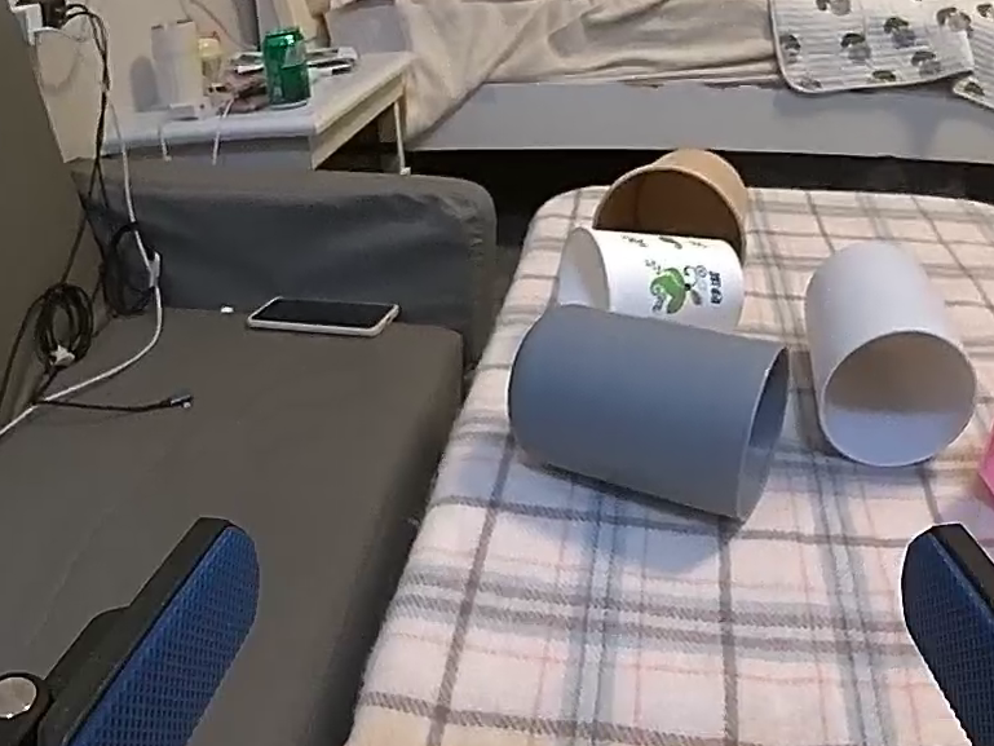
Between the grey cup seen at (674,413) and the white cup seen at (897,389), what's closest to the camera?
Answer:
grey cup
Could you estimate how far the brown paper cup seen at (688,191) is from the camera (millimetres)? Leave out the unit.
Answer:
442
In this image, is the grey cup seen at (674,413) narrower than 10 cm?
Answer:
Yes
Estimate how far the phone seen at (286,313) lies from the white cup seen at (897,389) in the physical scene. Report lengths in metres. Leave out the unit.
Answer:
0.709
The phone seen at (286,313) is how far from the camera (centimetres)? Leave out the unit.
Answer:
86.9
